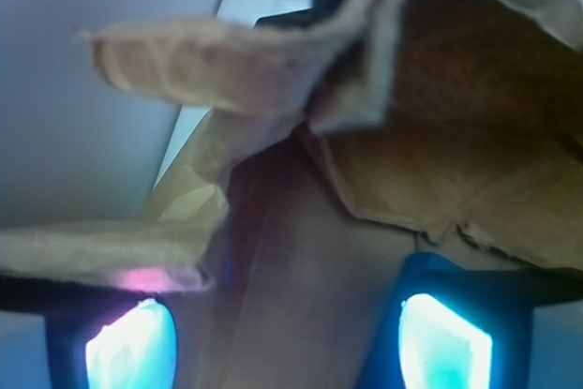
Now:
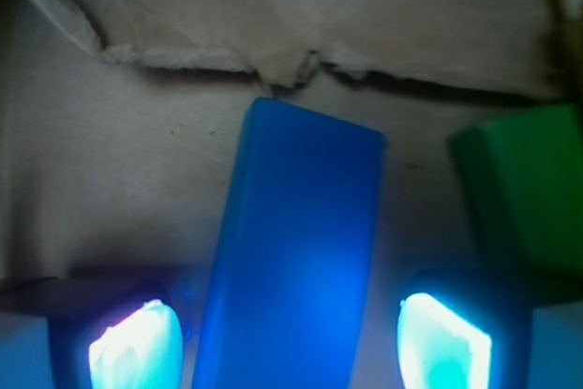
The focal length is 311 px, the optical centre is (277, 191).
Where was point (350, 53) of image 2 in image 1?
[480, 233]
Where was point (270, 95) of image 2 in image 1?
[423, 243]
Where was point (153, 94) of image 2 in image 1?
[354, 225]
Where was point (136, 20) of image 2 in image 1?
[365, 189]
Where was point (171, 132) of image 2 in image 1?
[360, 251]
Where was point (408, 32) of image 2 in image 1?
[515, 223]
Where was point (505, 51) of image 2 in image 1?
[576, 246]
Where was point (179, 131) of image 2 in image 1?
[365, 252]
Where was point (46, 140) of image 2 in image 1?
[287, 236]
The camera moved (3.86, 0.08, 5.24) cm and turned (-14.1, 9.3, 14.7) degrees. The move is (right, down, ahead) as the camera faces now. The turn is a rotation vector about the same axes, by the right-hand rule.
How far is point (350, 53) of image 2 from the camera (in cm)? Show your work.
In image 1: (480, 233)
Lens distortion: too large to triangulate
Depth by eye ≈ 7.0 cm
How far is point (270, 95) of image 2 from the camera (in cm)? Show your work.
In image 1: (423, 243)
Lens distortion: small
With the camera's turn undone = (423, 243) rotated by (14.1, -9.3, -14.7) degrees = (364, 136)
Disparity in x = 364 - 270 = 94 px
Pixels from centre = 364 - 277 = 87 px
Depth = (focal length × move right - pixels from centre × move ahead) / disparity = (311 × 3.86 - 87 × 5.24) / 94 = (1200.46 - 455.88) / 94 = 744.58 / 94 = 7.9 cm
